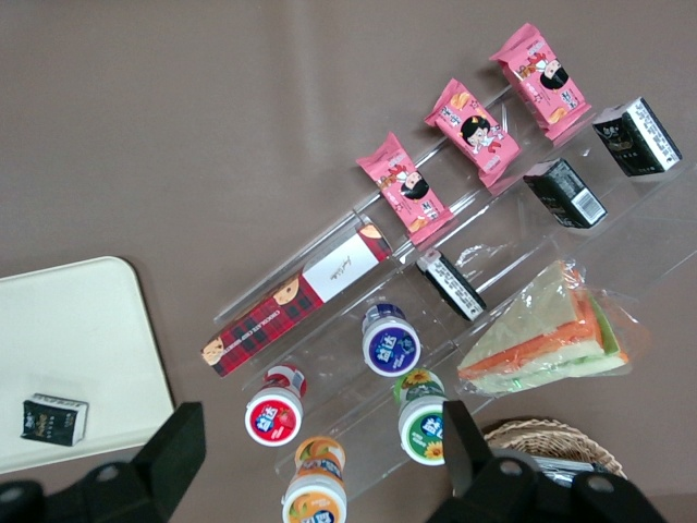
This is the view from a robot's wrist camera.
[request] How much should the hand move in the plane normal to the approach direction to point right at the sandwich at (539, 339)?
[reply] 0.162 m to the right and 0.034 m down
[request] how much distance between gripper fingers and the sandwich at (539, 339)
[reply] ~0.250 m
